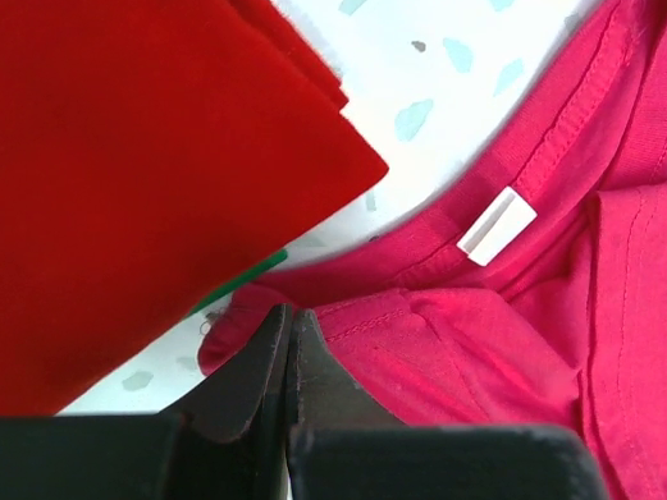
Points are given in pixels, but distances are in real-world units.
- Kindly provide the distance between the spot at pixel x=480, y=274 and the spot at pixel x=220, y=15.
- 5.0 inches
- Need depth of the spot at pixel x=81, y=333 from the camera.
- 4.8 inches
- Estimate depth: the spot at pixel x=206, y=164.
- 4.6 inches
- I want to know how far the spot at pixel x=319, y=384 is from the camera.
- 3.5 inches
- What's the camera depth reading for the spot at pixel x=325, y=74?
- 5.2 inches
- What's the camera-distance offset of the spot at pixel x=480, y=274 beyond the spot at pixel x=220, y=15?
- 3.0 inches
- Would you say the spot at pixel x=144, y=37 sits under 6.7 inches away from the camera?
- Yes
